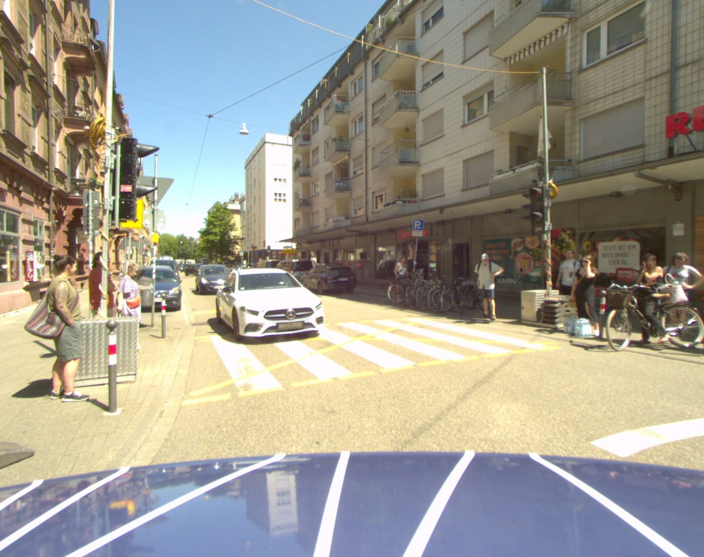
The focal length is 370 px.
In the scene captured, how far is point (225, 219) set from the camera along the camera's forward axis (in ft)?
224

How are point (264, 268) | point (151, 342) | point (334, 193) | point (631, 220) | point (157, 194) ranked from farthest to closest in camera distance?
1. point (264, 268)
2. point (334, 193)
3. point (631, 220)
4. point (157, 194)
5. point (151, 342)

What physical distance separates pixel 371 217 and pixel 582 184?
46.6 ft

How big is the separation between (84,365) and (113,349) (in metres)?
0.99

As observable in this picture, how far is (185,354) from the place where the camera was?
7.00 m

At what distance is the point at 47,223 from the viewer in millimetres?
14164

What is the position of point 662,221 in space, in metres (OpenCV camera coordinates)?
(8.17, -1.51, 9.80)

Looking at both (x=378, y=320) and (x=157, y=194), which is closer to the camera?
(x=157, y=194)

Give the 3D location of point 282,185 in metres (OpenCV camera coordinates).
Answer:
(-9.67, -12.86, 50.35)

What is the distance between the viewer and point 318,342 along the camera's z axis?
7631mm

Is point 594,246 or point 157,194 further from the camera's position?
point 594,246

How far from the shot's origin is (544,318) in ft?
27.5

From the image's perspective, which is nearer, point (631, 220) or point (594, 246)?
point (631, 220)

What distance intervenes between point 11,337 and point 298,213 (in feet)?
110

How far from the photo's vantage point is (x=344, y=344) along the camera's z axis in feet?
24.9

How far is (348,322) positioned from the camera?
405 inches

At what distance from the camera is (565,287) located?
9.27 metres

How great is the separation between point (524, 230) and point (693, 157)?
17.1 ft

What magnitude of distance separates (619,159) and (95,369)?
1274 cm

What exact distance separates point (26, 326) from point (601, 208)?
13360mm

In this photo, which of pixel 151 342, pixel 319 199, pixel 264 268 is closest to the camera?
pixel 151 342

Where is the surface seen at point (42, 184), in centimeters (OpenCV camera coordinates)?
(-1205, -365, 1399)

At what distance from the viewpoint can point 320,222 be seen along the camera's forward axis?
101 feet
